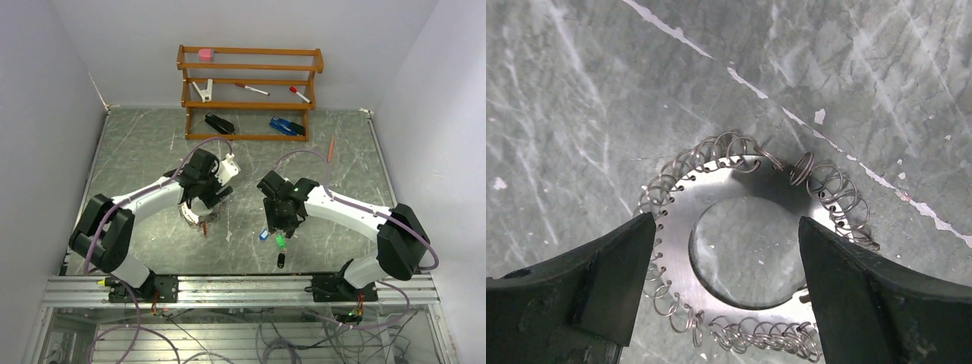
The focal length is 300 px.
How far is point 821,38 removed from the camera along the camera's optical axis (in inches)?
6.65

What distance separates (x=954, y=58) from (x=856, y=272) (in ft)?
0.480

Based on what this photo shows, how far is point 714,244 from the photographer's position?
21.5 cm

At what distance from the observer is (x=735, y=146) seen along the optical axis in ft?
0.639

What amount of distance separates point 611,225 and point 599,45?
131 mm

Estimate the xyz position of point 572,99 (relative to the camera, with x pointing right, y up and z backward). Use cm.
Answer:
(-11.3, 6.1, -21.4)

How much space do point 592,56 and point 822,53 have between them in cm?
15.2

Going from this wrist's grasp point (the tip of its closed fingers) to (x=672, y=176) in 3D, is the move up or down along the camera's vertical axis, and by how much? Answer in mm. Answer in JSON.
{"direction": "up", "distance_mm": 24}

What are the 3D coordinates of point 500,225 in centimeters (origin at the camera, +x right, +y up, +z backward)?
(-20.1, -3.7, -25.9)

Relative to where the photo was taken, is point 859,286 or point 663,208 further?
point 663,208

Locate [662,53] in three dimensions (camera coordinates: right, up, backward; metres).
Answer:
(-0.043, 0.085, -0.192)

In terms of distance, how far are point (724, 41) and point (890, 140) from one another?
0.116 meters

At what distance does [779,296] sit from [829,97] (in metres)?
0.139

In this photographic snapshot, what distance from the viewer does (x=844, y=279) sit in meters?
0.089

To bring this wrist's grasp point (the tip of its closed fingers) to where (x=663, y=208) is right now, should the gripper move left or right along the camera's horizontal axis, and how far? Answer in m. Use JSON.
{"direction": "left", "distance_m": 0.048}

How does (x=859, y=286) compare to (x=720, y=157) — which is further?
(x=720, y=157)

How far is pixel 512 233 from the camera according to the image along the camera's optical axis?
258mm

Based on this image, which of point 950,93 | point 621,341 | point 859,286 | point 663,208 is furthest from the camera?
point 663,208

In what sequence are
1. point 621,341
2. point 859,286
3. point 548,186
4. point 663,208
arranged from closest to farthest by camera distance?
point 859,286
point 621,341
point 663,208
point 548,186

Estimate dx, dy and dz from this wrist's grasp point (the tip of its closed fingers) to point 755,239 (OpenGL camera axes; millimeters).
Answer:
(17, -20, -58)

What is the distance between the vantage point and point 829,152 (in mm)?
182

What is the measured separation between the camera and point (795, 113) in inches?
7.15

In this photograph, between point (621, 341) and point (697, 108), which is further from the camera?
point (697, 108)

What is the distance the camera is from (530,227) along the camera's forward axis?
252mm

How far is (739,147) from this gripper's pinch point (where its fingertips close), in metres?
0.062

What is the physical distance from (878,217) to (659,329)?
0.625 ft

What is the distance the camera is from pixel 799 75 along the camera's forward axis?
0.176m
